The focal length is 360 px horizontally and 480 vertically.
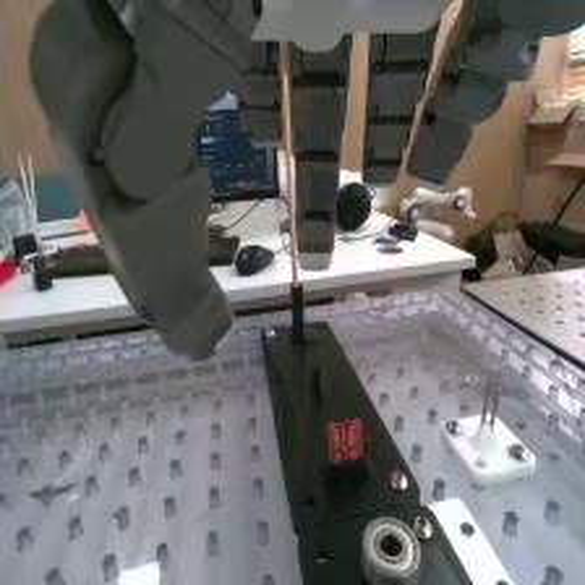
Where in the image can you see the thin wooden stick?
[288, 158]

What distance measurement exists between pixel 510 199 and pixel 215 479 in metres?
3.237

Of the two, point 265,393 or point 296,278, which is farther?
point 296,278

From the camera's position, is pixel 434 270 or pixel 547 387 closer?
pixel 547 387

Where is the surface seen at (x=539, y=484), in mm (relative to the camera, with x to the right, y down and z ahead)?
(134, 80, 196)

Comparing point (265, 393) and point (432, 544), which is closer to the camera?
point (432, 544)

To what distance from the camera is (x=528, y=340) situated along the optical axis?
32.5 cm

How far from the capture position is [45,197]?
2256 mm

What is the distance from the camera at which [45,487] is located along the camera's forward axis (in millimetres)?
213

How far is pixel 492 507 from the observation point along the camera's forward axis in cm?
18.6

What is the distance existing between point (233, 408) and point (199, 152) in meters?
0.817

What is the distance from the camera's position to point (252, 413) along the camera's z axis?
0.263m

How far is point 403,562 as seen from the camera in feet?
0.454

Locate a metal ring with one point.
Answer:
[390, 549]

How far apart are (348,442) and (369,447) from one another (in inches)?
0.88

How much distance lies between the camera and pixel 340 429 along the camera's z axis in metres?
0.200

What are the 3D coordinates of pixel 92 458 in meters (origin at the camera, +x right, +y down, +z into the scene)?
(-0.133, 0.082, 0.232)

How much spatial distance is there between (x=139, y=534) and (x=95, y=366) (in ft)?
0.611

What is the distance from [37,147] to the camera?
2344 millimetres
